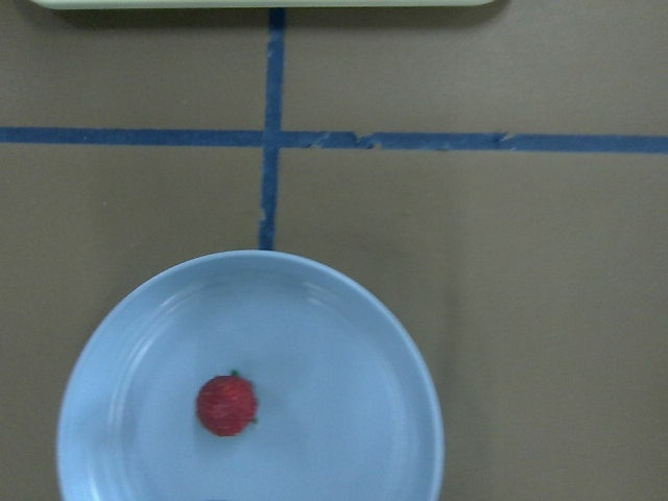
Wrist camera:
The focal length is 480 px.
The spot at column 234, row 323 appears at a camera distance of 27.2 cm.
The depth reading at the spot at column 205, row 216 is 28.1 cm.
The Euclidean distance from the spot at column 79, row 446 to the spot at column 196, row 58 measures 22.7 cm.
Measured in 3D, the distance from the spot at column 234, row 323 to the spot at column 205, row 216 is 6.4 cm.
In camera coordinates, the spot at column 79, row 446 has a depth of 25.7 cm.
